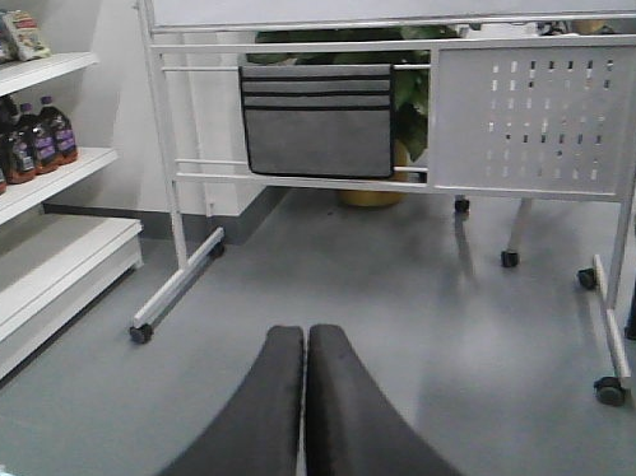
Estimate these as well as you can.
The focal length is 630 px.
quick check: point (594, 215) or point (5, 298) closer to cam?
Point (5, 298).
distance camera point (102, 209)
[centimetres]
235 centimetres.
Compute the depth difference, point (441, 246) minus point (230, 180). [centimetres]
43 centimetres.
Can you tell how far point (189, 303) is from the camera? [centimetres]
192 centimetres.
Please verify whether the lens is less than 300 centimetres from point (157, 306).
Yes.
